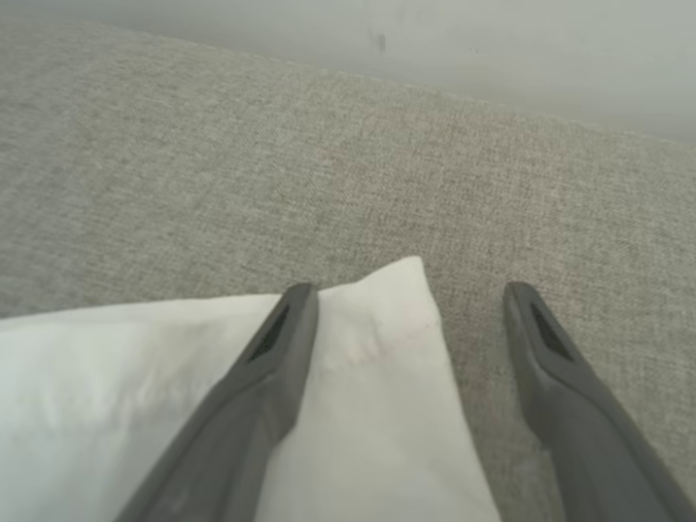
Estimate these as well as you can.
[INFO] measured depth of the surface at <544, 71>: 23.5 centimetres
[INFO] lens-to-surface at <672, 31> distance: 19.1 centimetres
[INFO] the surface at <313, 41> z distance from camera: 27.7 centimetres
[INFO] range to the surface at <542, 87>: 24.5 centimetres
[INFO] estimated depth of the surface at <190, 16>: 29.6 centimetres
